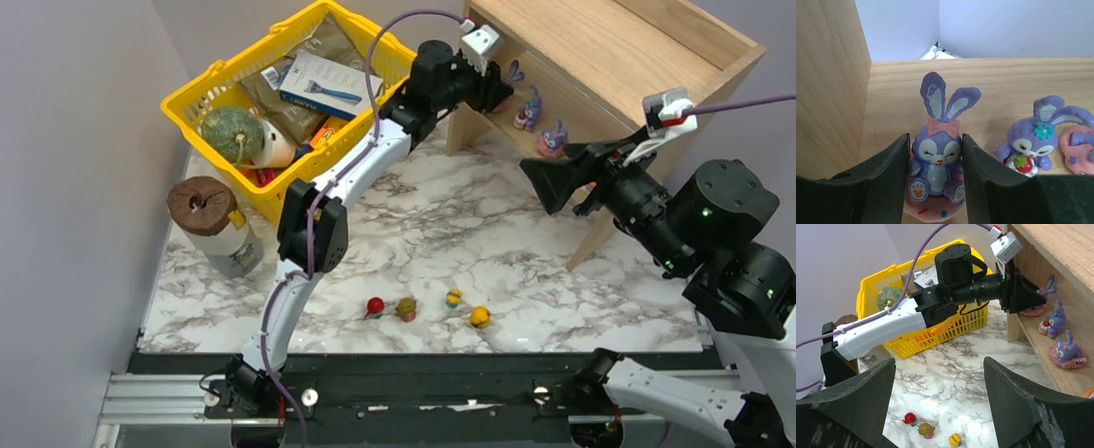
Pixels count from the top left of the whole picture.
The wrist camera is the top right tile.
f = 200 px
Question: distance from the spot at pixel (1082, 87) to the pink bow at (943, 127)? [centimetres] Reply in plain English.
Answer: As the crow flies, the spot at pixel (1082, 87) to the pink bow at (943, 127) is 22.3 cm.

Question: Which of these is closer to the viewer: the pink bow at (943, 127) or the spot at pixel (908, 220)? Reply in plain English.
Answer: Looking at the pink bow at (943, 127) and the spot at pixel (908, 220), what sits nearer the lens is the pink bow at (943, 127).

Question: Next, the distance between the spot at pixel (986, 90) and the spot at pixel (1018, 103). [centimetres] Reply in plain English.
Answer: The spot at pixel (1018, 103) lies at a distance from the spot at pixel (986, 90) of about 3.9 cm.

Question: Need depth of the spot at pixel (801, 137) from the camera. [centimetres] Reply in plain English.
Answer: Seen from the camera, the spot at pixel (801, 137) lies at a depth of 9.5 cm.

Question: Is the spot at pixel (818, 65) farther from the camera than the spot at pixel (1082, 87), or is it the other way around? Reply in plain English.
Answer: When the spot at pixel (818, 65) and the spot at pixel (1082, 87) are compared by camera distance, the farther is the spot at pixel (1082, 87).

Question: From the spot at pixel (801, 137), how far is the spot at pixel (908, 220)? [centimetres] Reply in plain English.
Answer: Measured in 3D, the distance from the spot at pixel (801, 137) to the spot at pixel (908, 220) is 9.9 cm.

